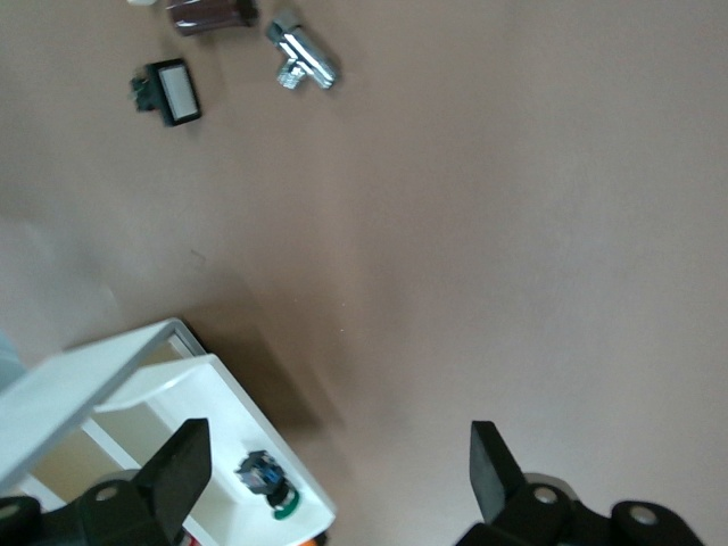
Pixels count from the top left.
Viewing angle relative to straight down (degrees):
39
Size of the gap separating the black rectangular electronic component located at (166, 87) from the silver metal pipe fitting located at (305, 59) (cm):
9.6
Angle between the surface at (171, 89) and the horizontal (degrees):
75
